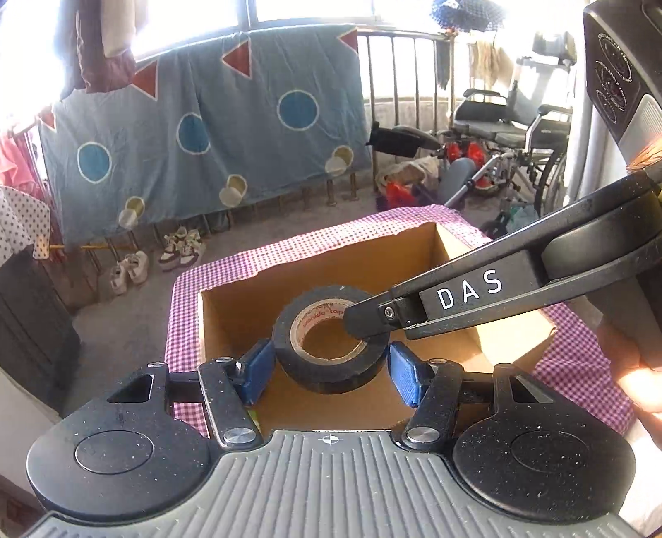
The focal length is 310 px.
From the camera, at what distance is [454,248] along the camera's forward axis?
0.35m

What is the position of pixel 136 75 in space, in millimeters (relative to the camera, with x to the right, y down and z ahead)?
(-857, -863, 949)

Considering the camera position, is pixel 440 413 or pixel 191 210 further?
pixel 191 210

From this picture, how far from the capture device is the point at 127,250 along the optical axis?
1.40 m

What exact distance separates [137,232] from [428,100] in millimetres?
1732

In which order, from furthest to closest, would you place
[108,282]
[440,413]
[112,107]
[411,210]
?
[108,282] → [112,107] → [411,210] → [440,413]

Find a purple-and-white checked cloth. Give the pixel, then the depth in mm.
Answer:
(232, 265), 518 mm

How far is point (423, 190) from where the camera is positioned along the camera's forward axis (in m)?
1.05

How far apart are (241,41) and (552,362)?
150.2cm

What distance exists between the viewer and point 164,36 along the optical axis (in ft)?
3.36

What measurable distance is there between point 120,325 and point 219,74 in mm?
1150

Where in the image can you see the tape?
(327,344)

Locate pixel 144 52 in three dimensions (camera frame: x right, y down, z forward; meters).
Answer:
(-0.853, -0.998, 0.944)

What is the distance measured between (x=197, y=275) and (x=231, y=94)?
3.462 feet

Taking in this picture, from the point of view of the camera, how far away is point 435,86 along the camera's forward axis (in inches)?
57.31

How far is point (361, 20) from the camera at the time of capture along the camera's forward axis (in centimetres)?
125.8

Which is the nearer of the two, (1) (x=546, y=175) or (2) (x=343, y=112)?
(1) (x=546, y=175)

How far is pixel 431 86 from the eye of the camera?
4.797 feet

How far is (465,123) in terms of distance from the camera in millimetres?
1197

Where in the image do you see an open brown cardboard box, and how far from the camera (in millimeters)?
(331, 257), 344 millimeters
